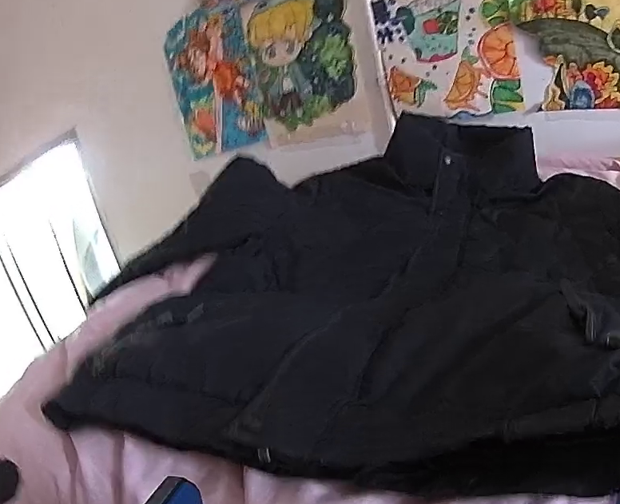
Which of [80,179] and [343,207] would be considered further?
[80,179]

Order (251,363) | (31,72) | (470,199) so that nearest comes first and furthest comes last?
1. (251,363)
2. (470,199)
3. (31,72)

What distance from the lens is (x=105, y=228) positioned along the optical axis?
135.0cm

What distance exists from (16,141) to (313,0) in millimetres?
1026

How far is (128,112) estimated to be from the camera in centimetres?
113.7

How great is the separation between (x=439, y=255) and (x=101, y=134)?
1.015 m

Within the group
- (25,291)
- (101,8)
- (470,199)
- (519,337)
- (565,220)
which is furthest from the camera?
(25,291)

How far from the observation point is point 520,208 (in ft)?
2.052

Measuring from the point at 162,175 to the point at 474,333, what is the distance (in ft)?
3.508

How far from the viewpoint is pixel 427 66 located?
2.826ft

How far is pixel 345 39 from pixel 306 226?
0.450m

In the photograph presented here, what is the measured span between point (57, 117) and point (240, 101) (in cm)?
60.3

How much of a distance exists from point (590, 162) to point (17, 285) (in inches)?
69.50

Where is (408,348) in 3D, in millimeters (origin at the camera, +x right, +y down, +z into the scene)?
(55, 54, 268)

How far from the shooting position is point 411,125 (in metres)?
0.737

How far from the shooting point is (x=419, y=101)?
2.943ft

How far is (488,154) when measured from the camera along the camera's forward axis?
71.4cm

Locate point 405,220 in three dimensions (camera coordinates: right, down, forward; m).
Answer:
(0.123, -0.042, 0.629)

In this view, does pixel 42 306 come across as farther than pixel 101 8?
Yes

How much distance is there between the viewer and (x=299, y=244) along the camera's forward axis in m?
0.629

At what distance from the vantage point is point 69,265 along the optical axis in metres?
1.490

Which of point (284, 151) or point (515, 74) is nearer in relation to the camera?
point (515, 74)

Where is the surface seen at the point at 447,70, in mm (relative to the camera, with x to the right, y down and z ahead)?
(240, -347, 851)
